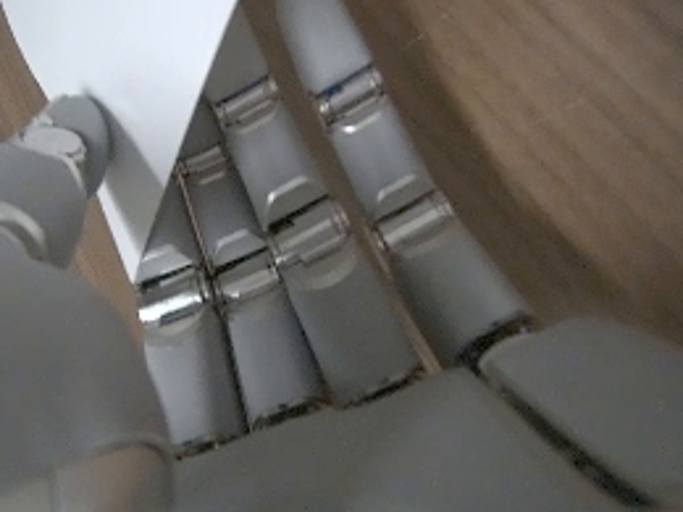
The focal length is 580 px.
farther from lens, point (187, 403) or point (610, 187) ... Point (610, 187)
farther from lens, point (355, 53) or point (526, 269) ... Point (526, 269)
estimated 3D distance, point (187, 403) to point (534, 195) ... 104 mm
distance camera to point (613, 101) ... 147 mm
point (534, 195) z-depth ... 164 mm
